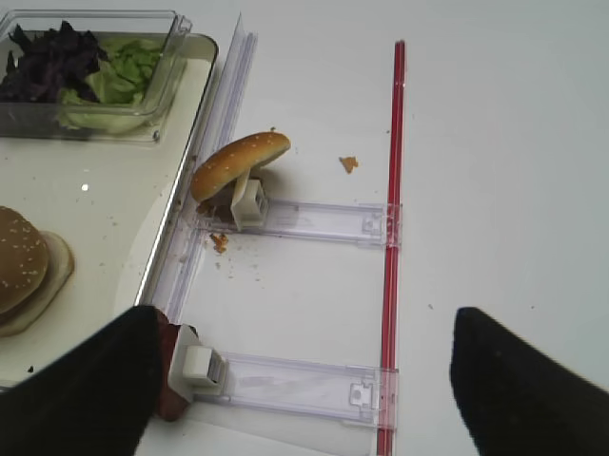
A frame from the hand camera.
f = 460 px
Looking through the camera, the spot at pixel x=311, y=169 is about 423 millimeters away.
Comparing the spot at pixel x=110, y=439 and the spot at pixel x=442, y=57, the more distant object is the spot at pixel x=442, y=57.
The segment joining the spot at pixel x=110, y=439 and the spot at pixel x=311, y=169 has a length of 344 millimeters.
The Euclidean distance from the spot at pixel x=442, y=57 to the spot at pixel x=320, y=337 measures 323 millimeters.
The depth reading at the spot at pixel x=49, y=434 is 71 millimeters.
